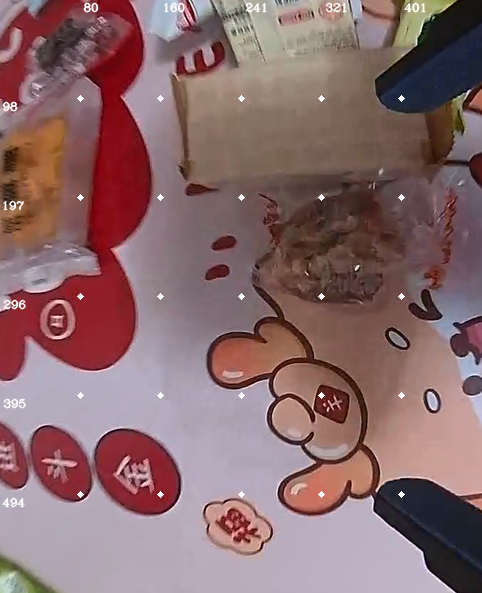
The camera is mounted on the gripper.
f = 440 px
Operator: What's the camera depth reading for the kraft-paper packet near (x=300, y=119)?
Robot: ~18 cm.
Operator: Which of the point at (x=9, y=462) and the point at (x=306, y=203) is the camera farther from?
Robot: The point at (x=9, y=462).
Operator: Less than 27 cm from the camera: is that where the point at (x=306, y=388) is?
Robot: Yep.
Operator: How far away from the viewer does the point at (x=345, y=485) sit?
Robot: ~19 cm.
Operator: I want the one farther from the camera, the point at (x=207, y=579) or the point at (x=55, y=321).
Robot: The point at (x=55, y=321).
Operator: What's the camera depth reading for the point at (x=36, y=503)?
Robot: ~28 cm.
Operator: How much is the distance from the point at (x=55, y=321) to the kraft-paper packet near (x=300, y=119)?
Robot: ~19 cm.
